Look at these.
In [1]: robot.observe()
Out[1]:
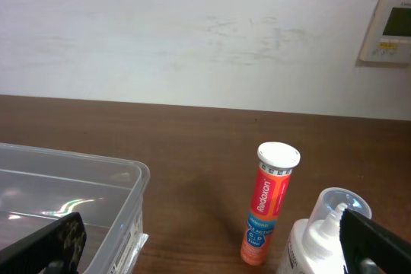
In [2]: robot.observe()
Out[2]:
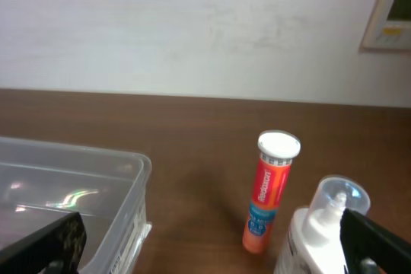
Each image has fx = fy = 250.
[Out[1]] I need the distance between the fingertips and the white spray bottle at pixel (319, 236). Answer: Roughly 106 mm
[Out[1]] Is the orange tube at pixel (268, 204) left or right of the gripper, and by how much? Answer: 55 mm right
